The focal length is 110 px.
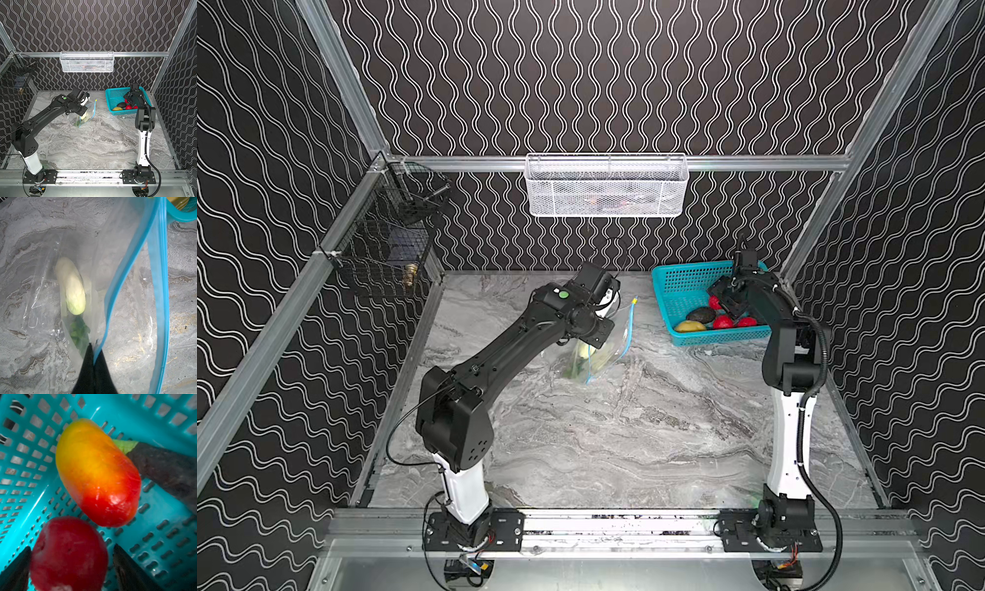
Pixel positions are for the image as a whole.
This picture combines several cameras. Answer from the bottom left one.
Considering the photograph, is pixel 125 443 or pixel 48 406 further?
pixel 125 443

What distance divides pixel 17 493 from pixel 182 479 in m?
0.13

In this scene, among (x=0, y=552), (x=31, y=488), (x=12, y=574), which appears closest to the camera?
(x=12, y=574)

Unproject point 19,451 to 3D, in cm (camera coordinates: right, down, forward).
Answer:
(-5.9, -2.9, 7.0)

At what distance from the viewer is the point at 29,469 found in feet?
0.29

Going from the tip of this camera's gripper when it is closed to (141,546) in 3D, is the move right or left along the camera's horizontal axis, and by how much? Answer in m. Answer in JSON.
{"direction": "right", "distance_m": 0.060}

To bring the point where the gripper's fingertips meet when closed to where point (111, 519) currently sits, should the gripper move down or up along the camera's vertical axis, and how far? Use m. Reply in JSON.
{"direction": "up", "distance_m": 0.032}

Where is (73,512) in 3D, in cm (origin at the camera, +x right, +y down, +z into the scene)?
(-2.9, 2.0, 12.0)

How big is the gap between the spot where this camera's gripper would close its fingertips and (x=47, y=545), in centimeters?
3.2

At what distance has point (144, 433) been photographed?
100 mm

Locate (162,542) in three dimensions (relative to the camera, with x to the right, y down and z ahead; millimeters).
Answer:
(51, 39, 108)

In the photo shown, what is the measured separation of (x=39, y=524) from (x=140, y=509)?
0.11m

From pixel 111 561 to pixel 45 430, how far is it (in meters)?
0.13

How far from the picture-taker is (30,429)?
2.67 inches

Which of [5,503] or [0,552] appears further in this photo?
[0,552]

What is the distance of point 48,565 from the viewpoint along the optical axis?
0.06 meters

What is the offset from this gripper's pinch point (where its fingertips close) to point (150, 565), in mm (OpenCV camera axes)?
(67, 12, 19)

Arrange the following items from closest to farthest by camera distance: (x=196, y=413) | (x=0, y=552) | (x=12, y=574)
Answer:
(x=12, y=574) < (x=196, y=413) < (x=0, y=552)

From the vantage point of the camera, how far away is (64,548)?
0.07m

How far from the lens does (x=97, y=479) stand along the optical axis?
6.5cm

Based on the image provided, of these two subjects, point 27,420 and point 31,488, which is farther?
point 31,488

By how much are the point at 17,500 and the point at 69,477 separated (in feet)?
0.24

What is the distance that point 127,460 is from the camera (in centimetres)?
7.6

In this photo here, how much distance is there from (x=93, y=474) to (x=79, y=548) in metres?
0.04

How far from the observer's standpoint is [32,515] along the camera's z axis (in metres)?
0.13

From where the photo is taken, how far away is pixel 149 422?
94 mm
